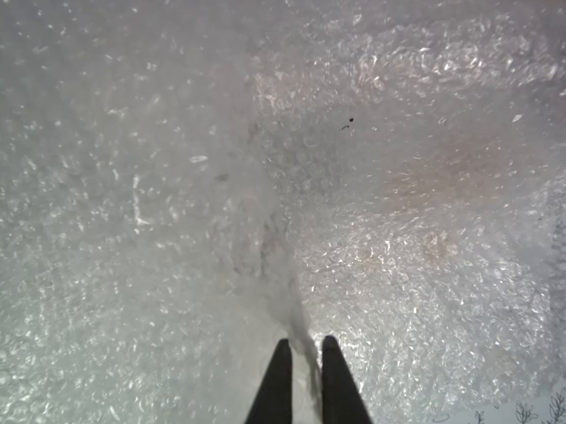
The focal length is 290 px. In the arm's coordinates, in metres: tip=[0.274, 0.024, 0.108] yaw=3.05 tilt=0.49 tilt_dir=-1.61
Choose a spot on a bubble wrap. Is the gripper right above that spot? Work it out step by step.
Bubble wrap: pixel (445, 215)
Spot straight below the gripper: (308, 274)
Gap right in the image ≈ 0.089 m
Gap up in the image ≈ 0.036 m
Image right, in the arm's axes = (cos(yaw), sin(yaw)) = (cos(3.05), sin(3.05)) = (-0.996, 0.091)
Image up, in the arm's axes = (-sin(yaw), cos(yaw)) = (-0.091, -0.996)
Move = gap right * image right + gap up * image up = 0.089 * (-0.996, 0.091) + 0.036 * (-0.091, -0.996) = (-0.092, -0.028) m
Goal = tip + move = (0.274, 0.024) + (-0.092, -0.028) = (0.182, -0.004) m
Distance to move = sqrt((-0.092)^2 + (-0.028)^2) = 0.096 m
Lined up (within 0.02 m)? 0.096 >= 0.02, so no
